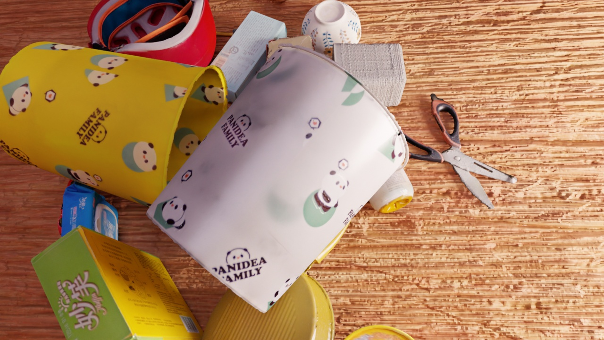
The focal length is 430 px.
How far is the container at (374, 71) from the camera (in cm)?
73.0
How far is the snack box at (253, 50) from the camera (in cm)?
79.5
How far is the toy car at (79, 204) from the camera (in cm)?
70.9
